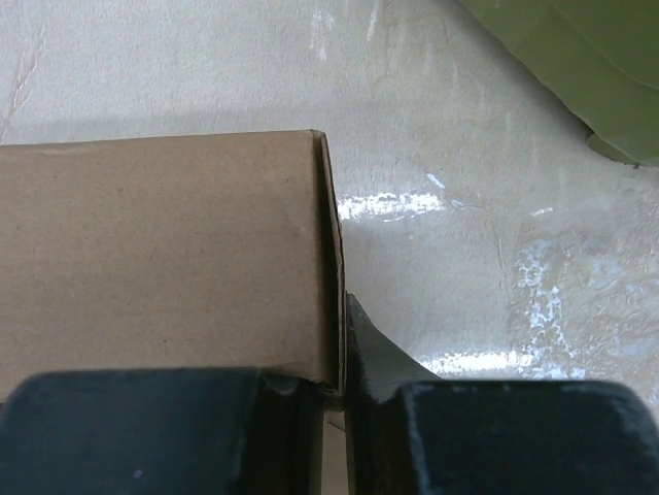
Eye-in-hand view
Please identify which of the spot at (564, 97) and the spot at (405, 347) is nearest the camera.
The spot at (564, 97), I think.
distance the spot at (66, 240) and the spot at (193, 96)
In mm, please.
My estimate is 122 millimeters.
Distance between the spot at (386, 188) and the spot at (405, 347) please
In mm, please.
Roughly 74 millimeters.
